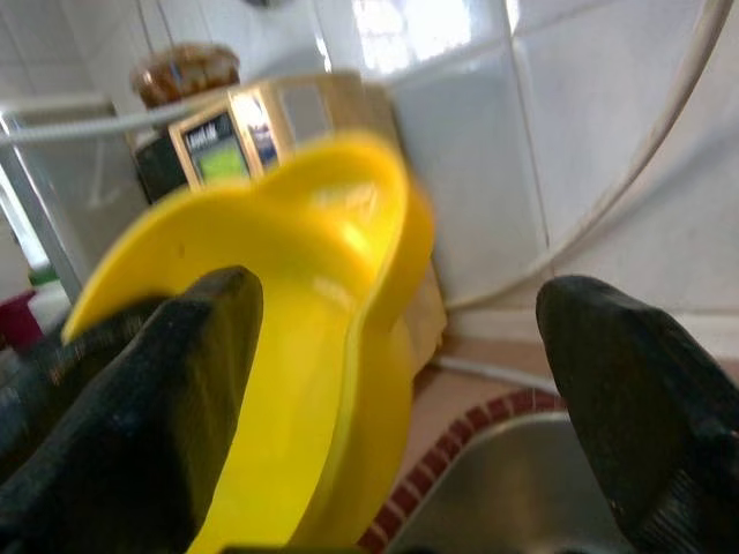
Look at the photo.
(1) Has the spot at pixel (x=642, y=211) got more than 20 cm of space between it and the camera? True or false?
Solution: True.
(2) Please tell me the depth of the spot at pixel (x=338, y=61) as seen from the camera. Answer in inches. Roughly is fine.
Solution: ~19 in.
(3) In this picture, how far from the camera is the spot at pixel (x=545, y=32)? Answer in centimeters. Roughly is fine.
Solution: ~35 cm.
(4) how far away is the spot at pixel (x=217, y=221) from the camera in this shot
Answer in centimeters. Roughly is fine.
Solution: ~14 cm.
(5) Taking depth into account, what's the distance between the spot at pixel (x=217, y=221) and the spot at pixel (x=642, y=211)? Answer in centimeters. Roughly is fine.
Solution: ~32 cm.
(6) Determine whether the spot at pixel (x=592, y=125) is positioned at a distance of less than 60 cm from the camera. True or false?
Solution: True.
